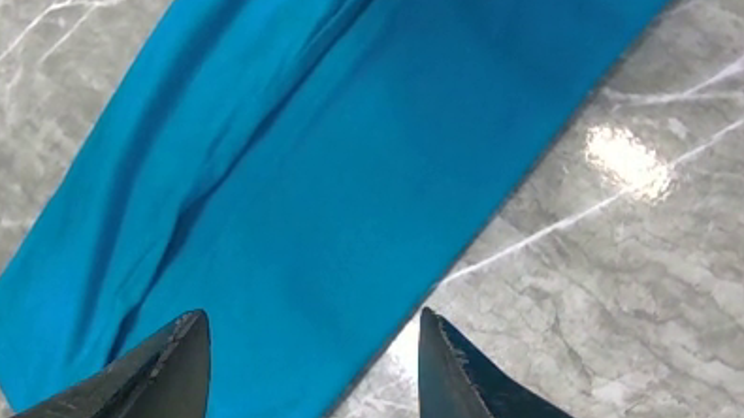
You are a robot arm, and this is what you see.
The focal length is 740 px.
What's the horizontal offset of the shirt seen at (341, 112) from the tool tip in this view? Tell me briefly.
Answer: Roughly 6 mm to the right.
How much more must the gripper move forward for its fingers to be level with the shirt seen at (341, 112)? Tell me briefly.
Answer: Around 199 mm forward.
